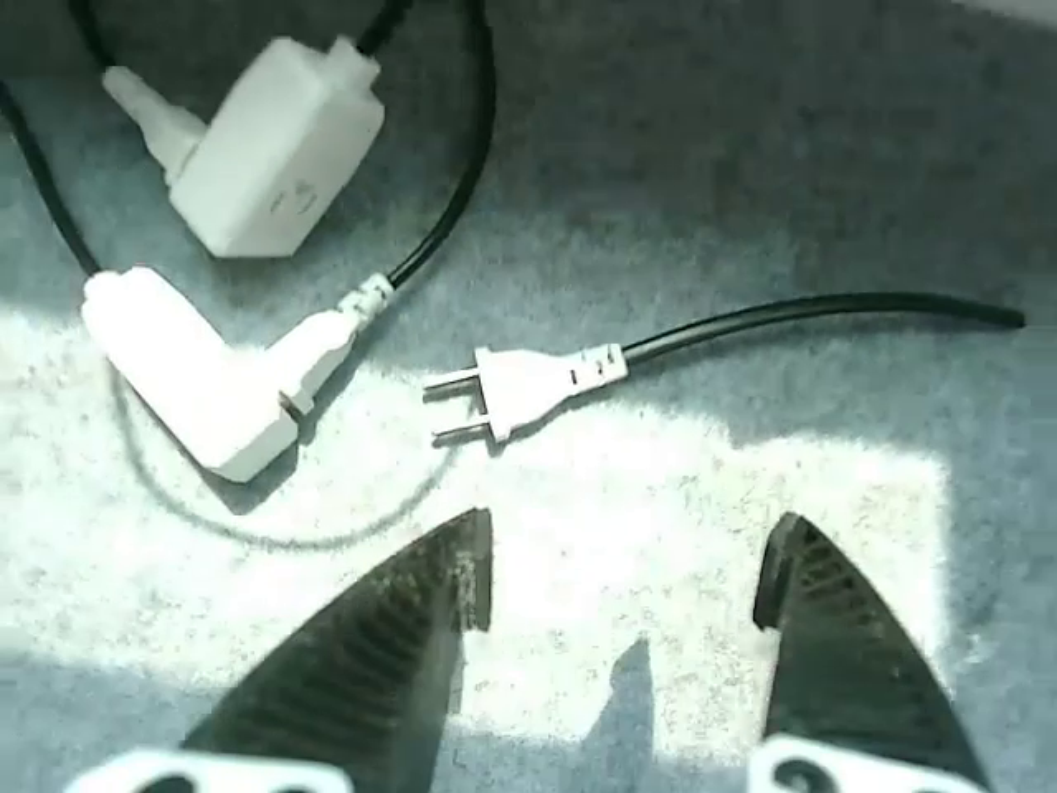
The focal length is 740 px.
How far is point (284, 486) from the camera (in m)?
0.196
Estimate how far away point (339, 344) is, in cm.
18.3
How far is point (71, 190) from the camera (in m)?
0.198
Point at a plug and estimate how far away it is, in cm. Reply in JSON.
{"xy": [526, 384], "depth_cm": 20.5}
